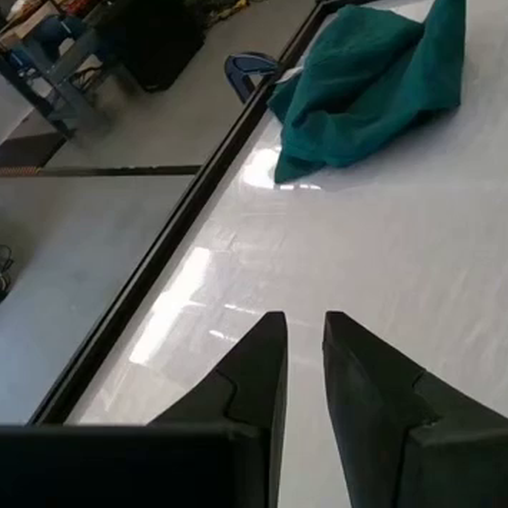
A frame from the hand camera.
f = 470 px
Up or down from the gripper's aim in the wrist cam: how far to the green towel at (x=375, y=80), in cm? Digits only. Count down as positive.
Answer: -6.1
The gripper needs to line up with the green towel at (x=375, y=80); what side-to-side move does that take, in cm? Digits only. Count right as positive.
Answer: +9.7
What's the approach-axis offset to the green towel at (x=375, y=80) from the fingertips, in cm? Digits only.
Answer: 39.9
